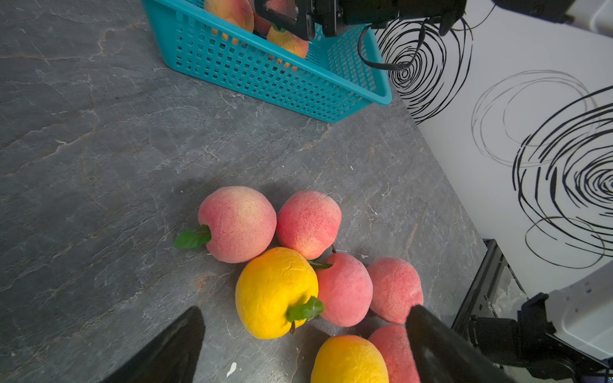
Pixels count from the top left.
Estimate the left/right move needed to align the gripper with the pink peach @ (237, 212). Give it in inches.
2.4 inches to the left.
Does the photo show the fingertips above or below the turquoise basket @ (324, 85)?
Below.
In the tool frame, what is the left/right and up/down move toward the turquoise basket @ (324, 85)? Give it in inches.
1.1 inches to the right, then 3.1 inches up.
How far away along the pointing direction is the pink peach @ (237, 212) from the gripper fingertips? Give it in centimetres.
10.2 centimetres.
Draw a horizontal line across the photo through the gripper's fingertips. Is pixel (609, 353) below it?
Yes.
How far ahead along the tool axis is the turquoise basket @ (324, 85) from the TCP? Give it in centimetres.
26.9 centimetres.
